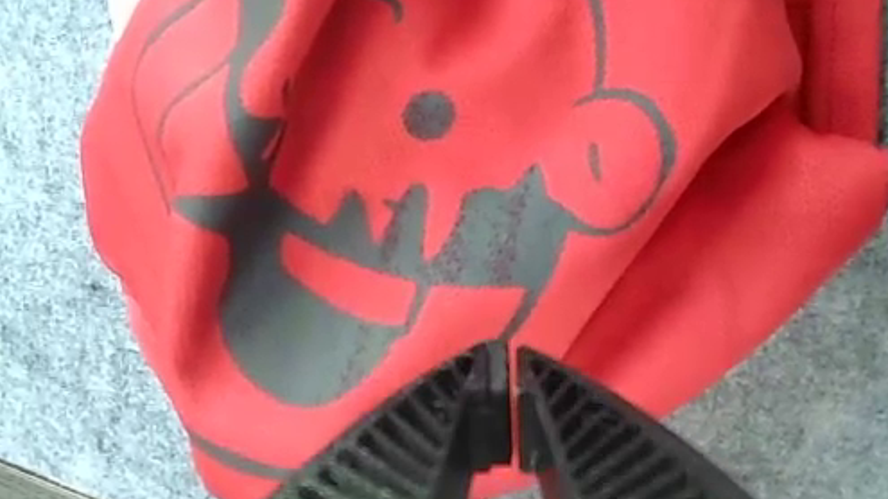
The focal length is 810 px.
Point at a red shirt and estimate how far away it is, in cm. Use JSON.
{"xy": [469, 99], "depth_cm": 15.0}
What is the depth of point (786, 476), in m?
0.22
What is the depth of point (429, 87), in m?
0.15
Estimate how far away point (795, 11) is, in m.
0.20
